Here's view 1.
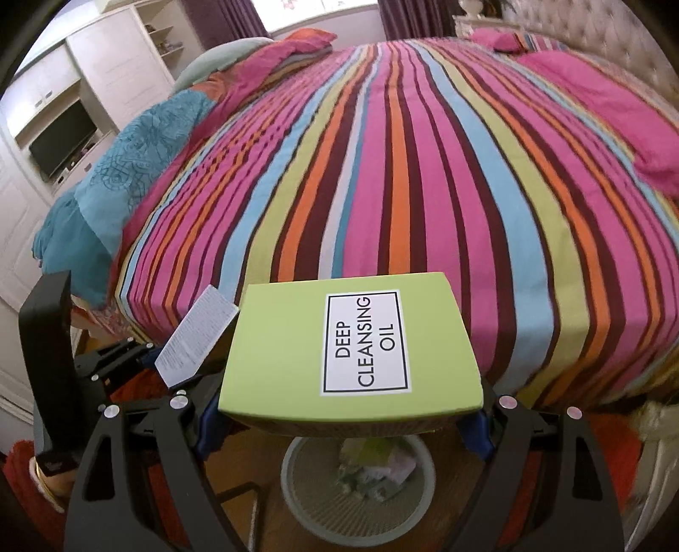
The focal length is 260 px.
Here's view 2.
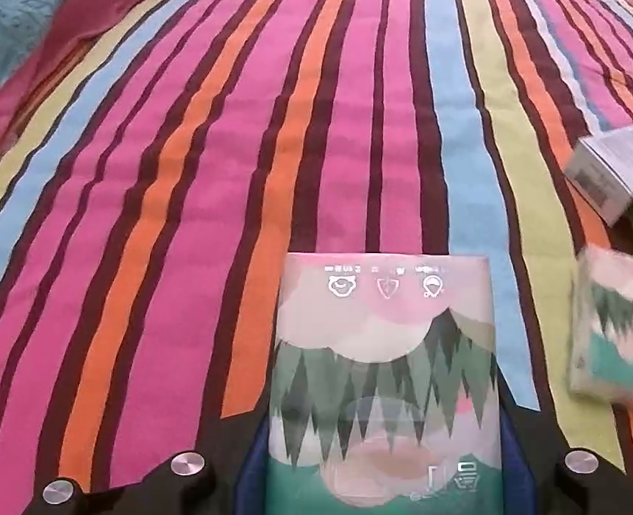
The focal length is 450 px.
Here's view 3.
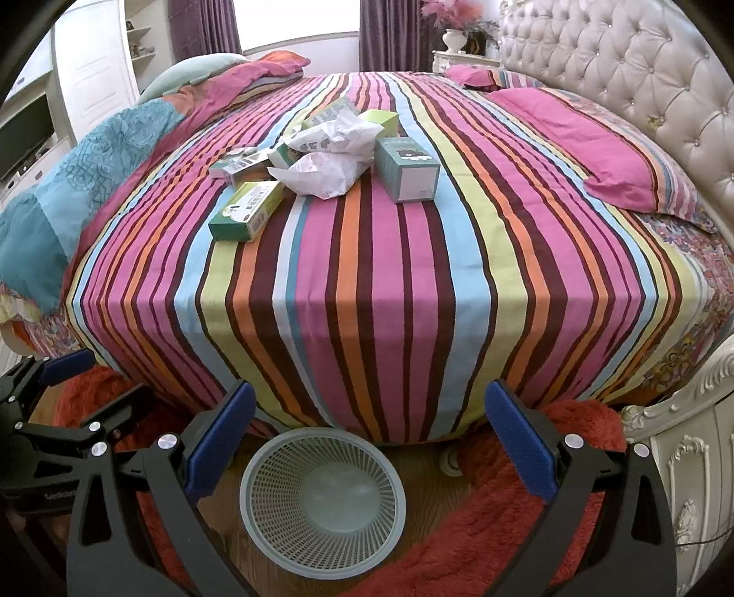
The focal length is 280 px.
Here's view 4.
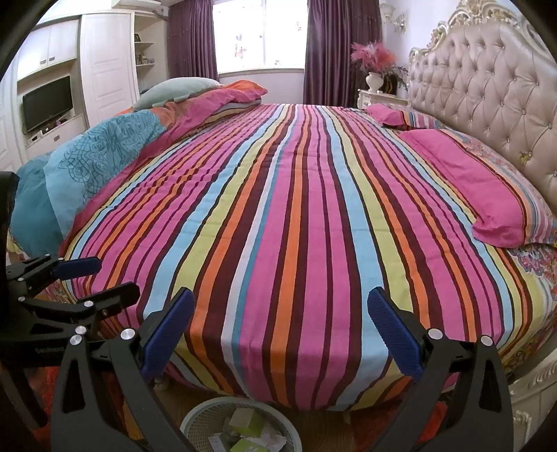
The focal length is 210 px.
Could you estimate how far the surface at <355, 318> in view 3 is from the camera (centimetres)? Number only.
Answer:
23.2
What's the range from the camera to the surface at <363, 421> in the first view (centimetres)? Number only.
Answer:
6.9
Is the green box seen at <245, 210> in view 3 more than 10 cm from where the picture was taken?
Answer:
Yes
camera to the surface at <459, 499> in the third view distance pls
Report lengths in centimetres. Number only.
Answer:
50.0
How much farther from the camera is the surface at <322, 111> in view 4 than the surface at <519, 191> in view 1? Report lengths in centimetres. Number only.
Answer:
96.8
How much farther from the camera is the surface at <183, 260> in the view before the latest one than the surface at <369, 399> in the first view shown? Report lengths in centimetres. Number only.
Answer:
18.8
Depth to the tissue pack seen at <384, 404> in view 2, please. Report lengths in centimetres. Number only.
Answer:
9.0
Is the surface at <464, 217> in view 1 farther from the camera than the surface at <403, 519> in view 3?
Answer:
No
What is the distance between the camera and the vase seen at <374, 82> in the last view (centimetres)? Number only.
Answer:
157.4
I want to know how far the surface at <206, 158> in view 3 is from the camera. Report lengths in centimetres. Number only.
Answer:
43.6
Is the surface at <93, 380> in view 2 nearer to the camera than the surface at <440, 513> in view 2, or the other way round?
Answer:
surface at <440, 513> in view 2
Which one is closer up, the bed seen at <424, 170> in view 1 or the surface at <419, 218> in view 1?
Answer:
surface at <419, 218> in view 1
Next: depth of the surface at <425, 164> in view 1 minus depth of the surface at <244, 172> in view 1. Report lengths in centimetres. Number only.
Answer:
-11.0
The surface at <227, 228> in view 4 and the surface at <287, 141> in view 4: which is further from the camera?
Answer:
surface at <287, 141> in view 4
